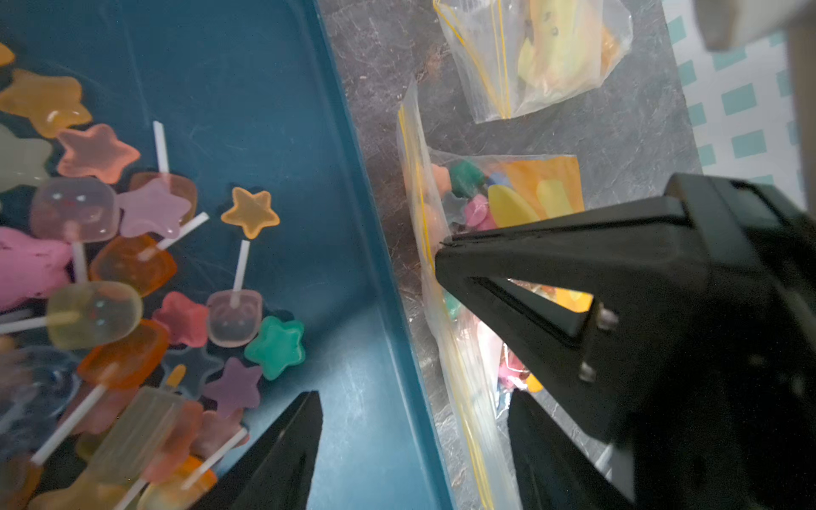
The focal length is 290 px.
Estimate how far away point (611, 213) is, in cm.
9.3
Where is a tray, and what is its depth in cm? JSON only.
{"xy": [225, 69], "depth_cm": 14.2}
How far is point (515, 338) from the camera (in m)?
0.114
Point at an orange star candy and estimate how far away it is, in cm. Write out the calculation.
Pixel: (253, 215)
Edges: (244, 233), (262, 190)
Size in the image = √((262 - 244)² + (233 - 190)²) = 47 px
Actual size ≈ 2.2 cm
Distance from the camera = focal length × actual size / size in the image = 290 × 2.2 / 47 = 13.6 cm
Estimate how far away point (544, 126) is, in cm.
26.1
